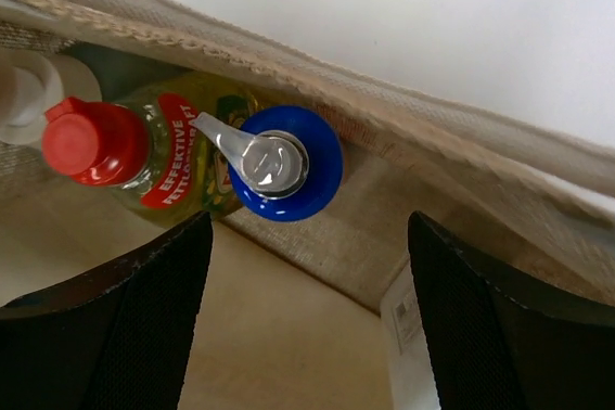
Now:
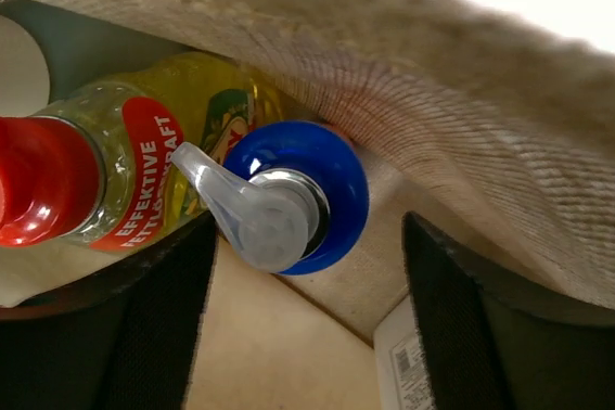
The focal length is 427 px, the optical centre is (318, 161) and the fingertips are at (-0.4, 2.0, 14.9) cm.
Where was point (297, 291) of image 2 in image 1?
[309, 274]
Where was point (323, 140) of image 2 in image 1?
[304, 117]
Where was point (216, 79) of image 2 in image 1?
[222, 86]
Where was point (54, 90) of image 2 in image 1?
[104, 97]
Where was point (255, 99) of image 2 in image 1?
[255, 107]
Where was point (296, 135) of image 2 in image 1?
[285, 113]
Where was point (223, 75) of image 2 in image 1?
[227, 83]
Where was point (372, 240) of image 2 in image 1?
[367, 221]
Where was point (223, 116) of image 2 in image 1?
[229, 115]
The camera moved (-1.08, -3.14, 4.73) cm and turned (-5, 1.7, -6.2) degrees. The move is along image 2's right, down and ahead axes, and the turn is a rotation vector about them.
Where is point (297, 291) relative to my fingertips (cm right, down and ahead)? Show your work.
Same point in image 1: (309, 274)
Lens distortion: small
With the camera's turn undone = (309, 274) rotated by (5, -1.7, 6.2) degrees = (287, 233)
Shift in y = 233 - 291 = -58 px
Pixels from centre = 233 - 161 = 72 px
Depth = (focal length * move down - pixels from centre * move ahead) / shift = (427 * (-3.14) - 72 * 4.73) / (-58) = (-1340.78 - 340.56) / (-58) = -1681.34 / (-58) = 29.0 cm
Right of the camera = (x - centre x) * depth / focal length = (297 - 318) * 29.0 / 427 = -1.4 cm
Down from the camera = (y - centre y) * depth / focal length = (291 - 161) * 29.0 / 427 = 8.8 cm
Offset = (right, down, depth) - fingertips = (-1.4, 8.8, 29.0) - (-0.4, 2.0, 14.9) = (-1.0, 6.8, 14.1) cm
Between the fingers? no
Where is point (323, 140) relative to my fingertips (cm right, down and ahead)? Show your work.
Same point in image 1: (304, 117)
Lens distortion: small
With the camera's turn undone = (304, 117) rotated by (5, -1.7, 6.2) degrees = (298, 77)
Shift in y = 77 - 140 = -63 px
Pixels from centre = 77 - 161 = -84 px
Depth = (focal length * move down - pixels from centre * move ahead) / shift = (427 * (-3.14) - (-84) * 4.73) / (-63) = (-1340.78 - (-397.32)) / (-63) = -943.46 / (-63) = 15.0 cm
Right of the camera = (x - centre x) * depth / focal length = (323 - 318) * 15.0 / 427 = 0.2 cm
Down from the camera = (y - centre y) * depth / focal length = (140 - 161) * 15.0 / 427 = -0.7 cm
Offset = (right, down, depth) - fingertips = (0.2, -0.7, 15.0) - (-0.4, 2.0, 14.9) = (0.6, -2.7, 0.1) cm
Between the fingers? no
